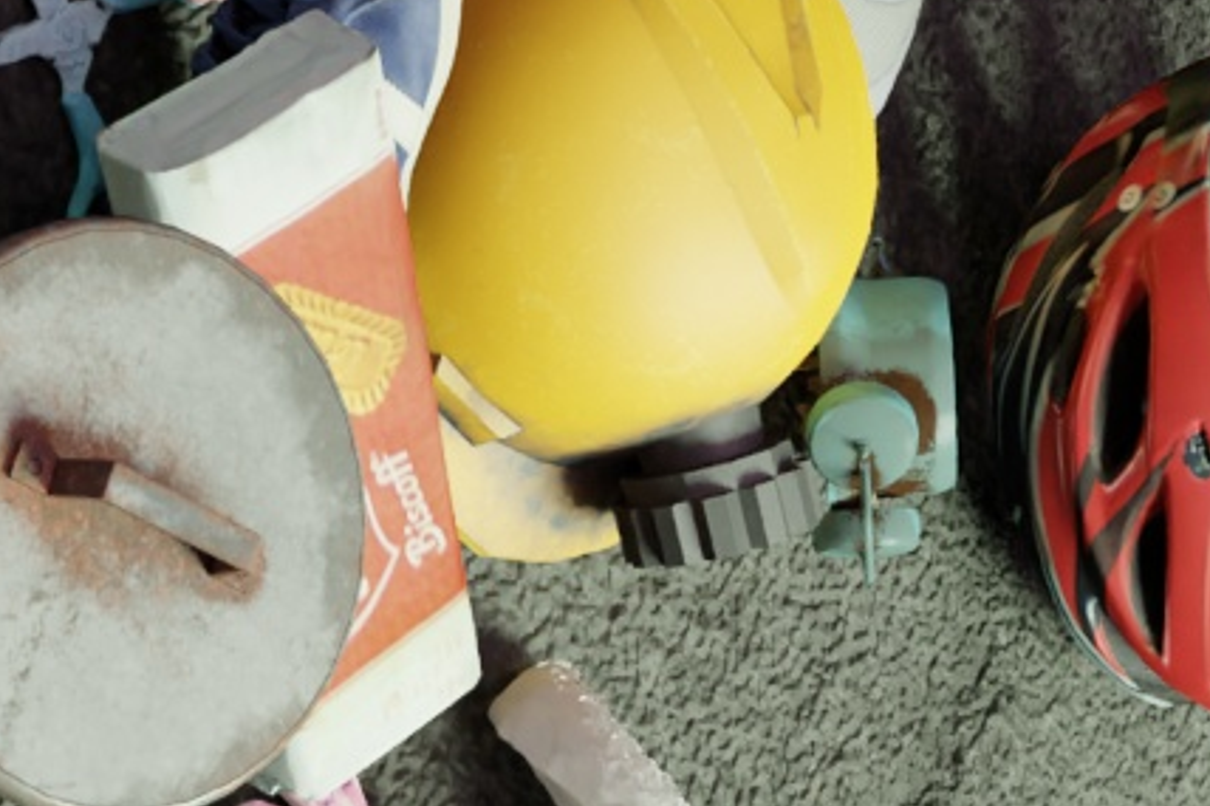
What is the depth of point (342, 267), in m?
0.690
